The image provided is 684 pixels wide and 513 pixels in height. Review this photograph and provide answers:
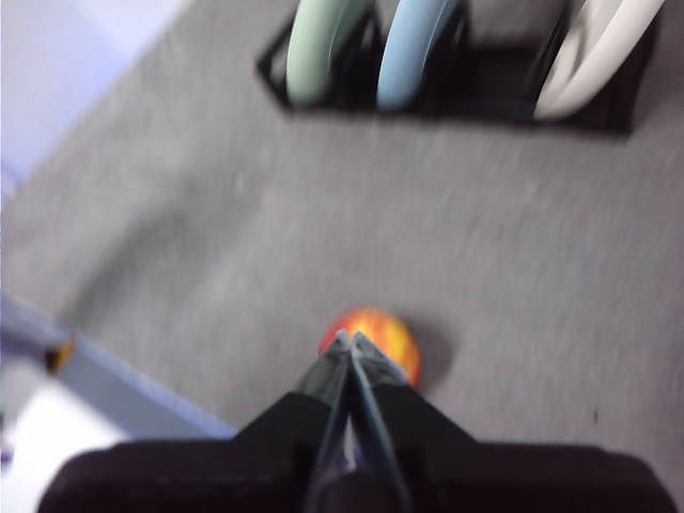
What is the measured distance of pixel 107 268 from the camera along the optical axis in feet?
1.94

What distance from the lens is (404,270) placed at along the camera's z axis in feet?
1.42

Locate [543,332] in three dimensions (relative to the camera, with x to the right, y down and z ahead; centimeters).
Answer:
(14.4, 5.8, 36.2)

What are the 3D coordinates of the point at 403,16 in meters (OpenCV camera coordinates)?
(0.042, -0.189, 0.383)

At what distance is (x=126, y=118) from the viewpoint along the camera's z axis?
2.571 ft

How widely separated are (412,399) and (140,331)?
0.48 m

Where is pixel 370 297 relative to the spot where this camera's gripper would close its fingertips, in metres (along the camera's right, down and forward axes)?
(0.018, 0.013, 0.298)

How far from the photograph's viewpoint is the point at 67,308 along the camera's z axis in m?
0.58

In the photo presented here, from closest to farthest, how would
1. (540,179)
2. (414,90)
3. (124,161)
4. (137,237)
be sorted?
(540,179) → (414,90) → (137,237) → (124,161)

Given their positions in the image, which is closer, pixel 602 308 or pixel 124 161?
pixel 602 308

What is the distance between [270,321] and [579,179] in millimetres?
305

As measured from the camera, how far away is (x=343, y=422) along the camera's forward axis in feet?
0.36

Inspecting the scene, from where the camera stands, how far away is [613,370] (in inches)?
13.06

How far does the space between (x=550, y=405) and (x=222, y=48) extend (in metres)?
0.72

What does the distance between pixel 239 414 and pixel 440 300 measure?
19.9 cm

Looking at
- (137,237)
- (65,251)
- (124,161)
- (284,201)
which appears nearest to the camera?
(284,201)

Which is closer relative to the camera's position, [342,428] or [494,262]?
[342,428]

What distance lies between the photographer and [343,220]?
0.49m

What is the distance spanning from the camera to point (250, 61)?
2.406 ft

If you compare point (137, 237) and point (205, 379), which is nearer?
point (205, 379)

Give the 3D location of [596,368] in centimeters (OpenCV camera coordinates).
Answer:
(17.1, 7.9, 33.7)

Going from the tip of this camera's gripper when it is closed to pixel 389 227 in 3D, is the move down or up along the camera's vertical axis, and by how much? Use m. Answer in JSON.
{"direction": "up", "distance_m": 0.053}

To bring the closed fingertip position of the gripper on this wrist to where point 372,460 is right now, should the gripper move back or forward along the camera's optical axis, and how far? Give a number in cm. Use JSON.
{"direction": "back", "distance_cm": 4.1}

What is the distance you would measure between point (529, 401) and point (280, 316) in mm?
229

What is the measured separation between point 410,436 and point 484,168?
1.357 ft

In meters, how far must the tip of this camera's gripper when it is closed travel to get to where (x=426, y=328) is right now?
0.27

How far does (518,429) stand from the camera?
33.4 cm
